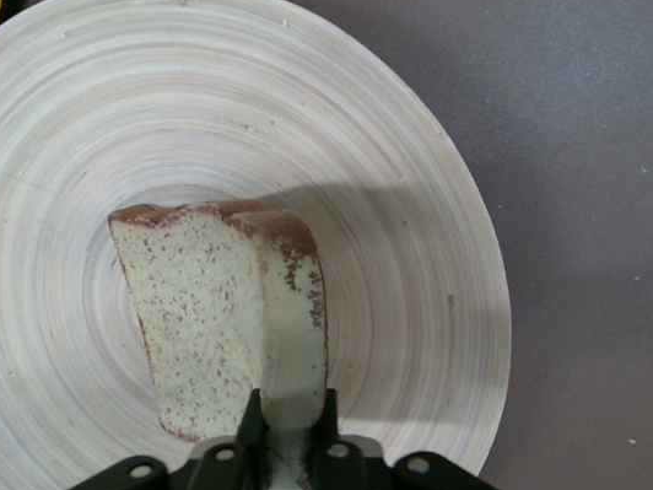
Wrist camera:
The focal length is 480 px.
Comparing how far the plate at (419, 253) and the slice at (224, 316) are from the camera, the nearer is the slice.
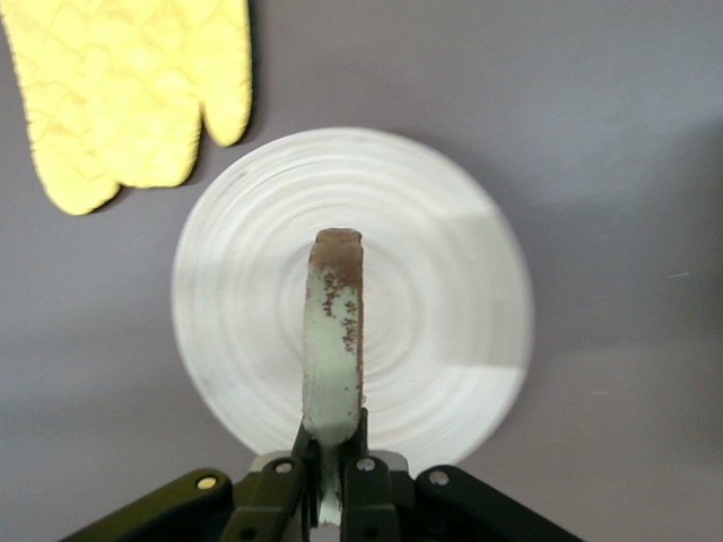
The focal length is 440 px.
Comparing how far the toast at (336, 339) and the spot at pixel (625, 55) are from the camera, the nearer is the toast at (336, 339).
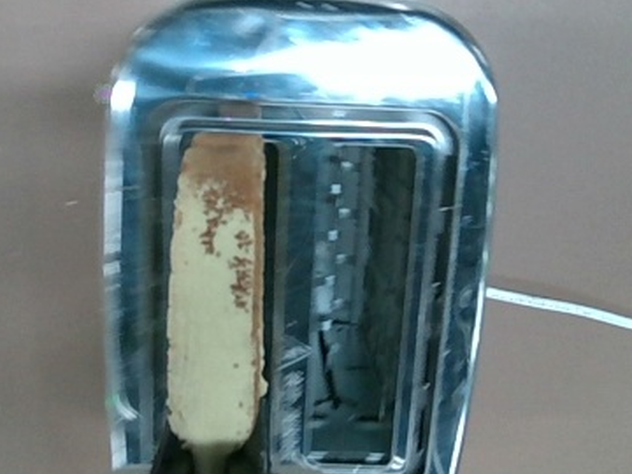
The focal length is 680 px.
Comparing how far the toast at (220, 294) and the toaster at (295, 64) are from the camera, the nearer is the toast.
